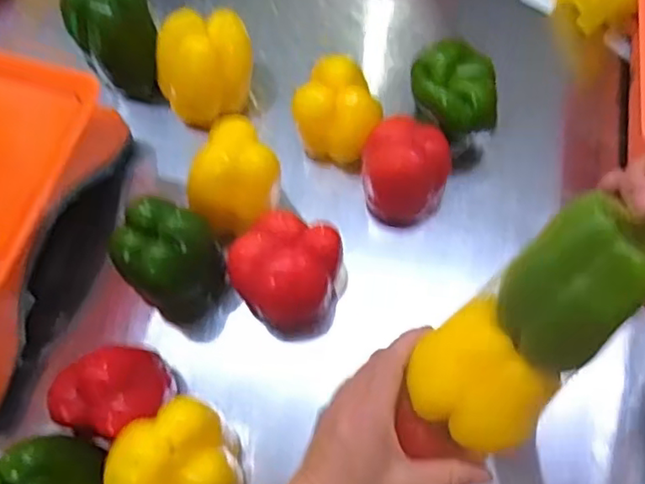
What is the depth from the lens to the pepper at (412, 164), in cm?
54.9
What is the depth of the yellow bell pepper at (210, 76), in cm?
58.8
